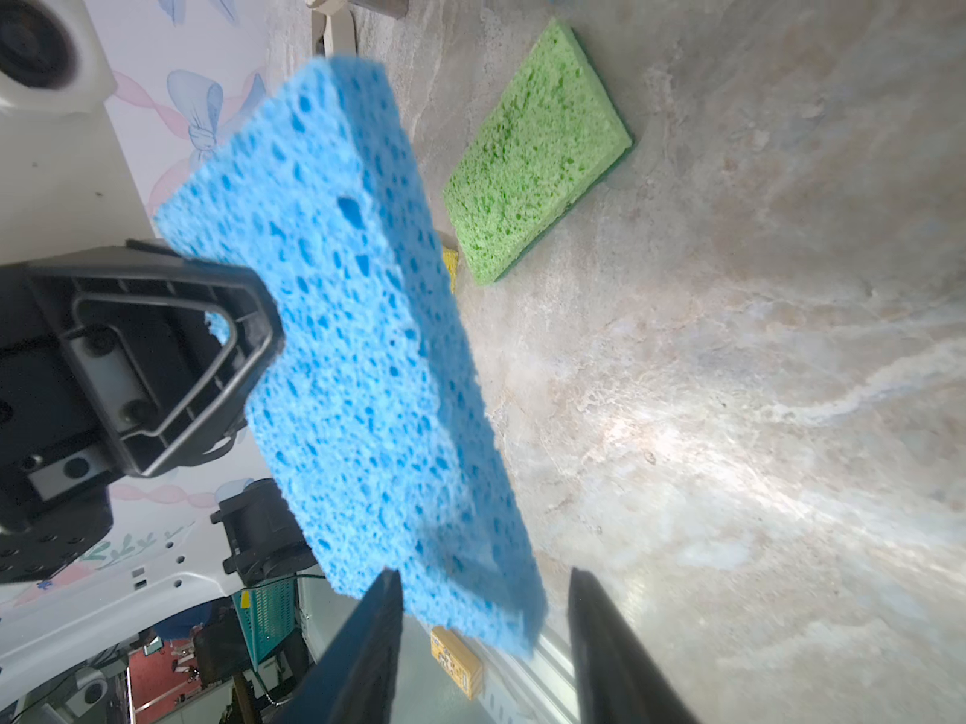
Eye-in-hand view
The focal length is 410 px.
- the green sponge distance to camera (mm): 211
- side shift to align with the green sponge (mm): 31 right
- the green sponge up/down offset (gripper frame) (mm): 85 up
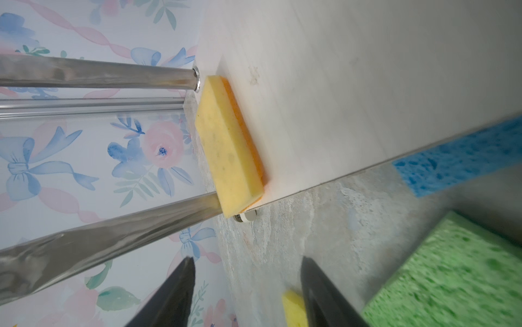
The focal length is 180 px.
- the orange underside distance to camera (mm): 165
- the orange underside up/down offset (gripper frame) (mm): 38 up
